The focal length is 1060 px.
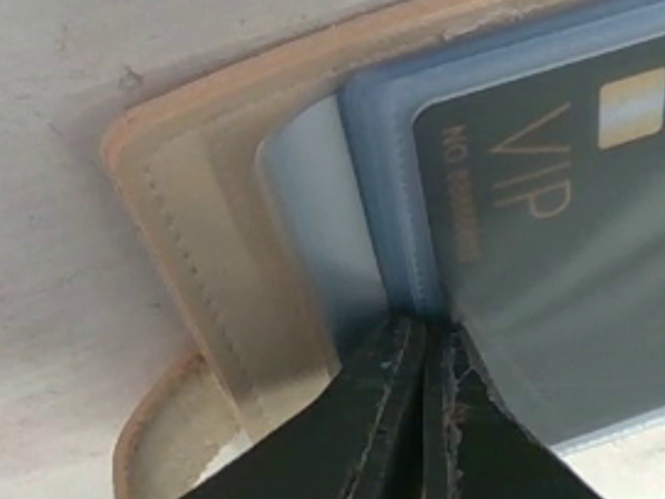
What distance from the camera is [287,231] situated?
0.128 m

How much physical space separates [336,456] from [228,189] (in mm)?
39

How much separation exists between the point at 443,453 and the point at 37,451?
0.078m

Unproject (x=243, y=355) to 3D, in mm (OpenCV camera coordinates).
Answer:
(-11, 14, 143)

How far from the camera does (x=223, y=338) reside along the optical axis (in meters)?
0.139

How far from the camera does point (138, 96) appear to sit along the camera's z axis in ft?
0.374

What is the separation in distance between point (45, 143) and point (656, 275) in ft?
0.285

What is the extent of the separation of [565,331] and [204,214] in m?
0.062

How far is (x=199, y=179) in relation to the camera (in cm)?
11.9

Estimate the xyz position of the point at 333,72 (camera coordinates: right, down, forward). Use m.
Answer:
(0.000, -0.019, 0.115)

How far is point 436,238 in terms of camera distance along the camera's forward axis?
132 mm

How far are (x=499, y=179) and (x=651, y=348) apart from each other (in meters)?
0.056

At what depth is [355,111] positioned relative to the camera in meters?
0.117

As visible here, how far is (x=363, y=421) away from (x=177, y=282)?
3.6 cm

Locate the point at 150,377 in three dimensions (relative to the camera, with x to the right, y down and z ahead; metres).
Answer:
(-0.024, 0.017, 0.149)

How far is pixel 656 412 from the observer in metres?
0.183

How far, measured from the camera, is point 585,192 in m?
0.133

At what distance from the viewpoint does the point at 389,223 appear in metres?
0.129
